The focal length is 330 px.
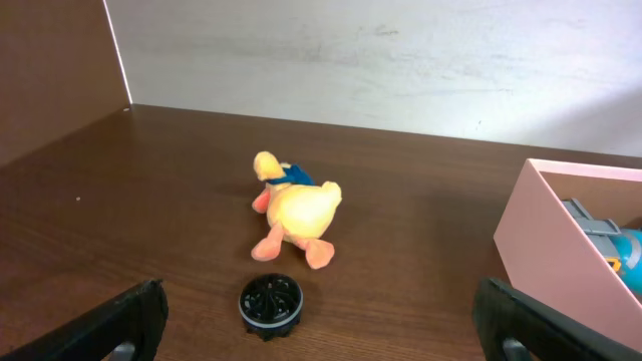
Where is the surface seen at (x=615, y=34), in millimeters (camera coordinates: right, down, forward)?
(425, -213, 467)

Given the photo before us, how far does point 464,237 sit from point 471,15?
0.344m

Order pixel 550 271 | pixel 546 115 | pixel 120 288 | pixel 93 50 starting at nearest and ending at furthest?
pixel 550 271
pixel 120 288
pixel 546 115
pixel 93 50

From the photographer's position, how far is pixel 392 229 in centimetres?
37.8

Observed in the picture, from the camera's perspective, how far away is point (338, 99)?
1.972 feet

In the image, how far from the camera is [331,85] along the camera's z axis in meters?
0.590

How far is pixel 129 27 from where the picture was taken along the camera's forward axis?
2.000ft

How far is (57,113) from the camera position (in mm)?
538

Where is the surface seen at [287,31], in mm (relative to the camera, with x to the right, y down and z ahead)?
(-59, -257, 556)

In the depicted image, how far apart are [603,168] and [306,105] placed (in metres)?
0.451

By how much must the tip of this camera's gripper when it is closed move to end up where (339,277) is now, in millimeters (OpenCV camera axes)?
(18, 59, 220)

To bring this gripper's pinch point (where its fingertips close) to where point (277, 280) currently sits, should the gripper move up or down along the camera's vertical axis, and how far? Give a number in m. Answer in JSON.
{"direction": "down", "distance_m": 0.050}

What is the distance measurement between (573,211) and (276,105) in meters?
0.494

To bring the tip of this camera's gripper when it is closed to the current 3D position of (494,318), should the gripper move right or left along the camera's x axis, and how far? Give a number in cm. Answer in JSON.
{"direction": "right", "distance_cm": 4.6}

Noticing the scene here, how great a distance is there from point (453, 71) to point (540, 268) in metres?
0.373

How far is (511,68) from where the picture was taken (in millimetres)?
517

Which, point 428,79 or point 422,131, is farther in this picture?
point 422,131

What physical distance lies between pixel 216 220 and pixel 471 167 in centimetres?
38.2

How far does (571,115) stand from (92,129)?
825 millimetres

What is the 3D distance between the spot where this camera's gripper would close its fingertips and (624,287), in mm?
180

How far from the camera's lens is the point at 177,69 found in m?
0.635

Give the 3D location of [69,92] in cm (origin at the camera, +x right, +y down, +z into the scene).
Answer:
(-43.3, -15.2, 55.3)

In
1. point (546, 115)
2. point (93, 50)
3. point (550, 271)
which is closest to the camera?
point (550, 271)

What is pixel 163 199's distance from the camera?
41.1cm

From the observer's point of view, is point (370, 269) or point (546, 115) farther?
point (546, 115)

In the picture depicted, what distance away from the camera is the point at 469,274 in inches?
12.71

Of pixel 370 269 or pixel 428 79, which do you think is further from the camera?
pixel 428 79
